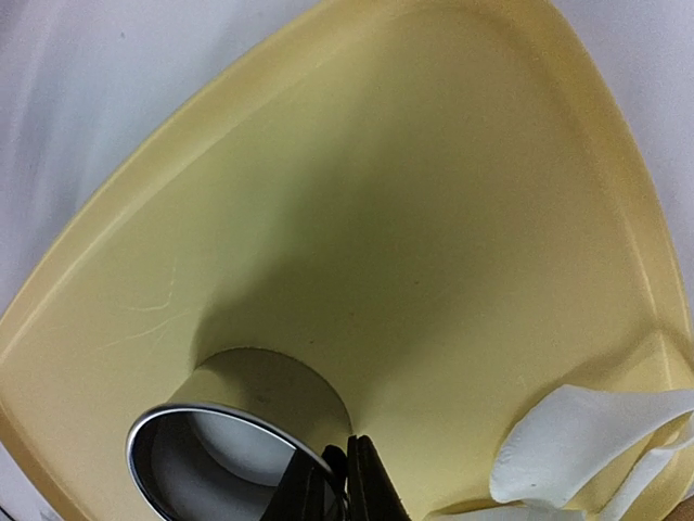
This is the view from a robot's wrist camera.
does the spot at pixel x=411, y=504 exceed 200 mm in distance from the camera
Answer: No.
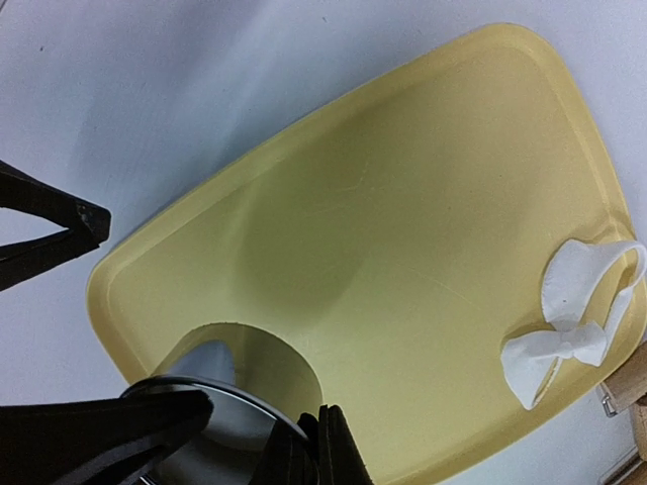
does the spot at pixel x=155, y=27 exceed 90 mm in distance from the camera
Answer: Yes.
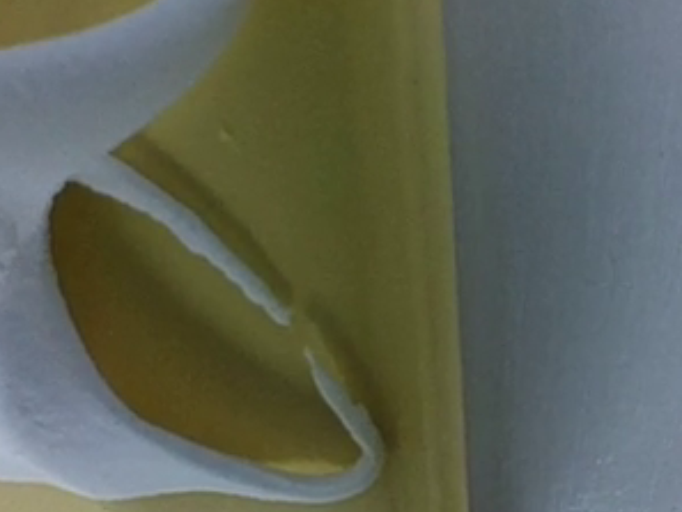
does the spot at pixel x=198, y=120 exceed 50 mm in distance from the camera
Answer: Yes.
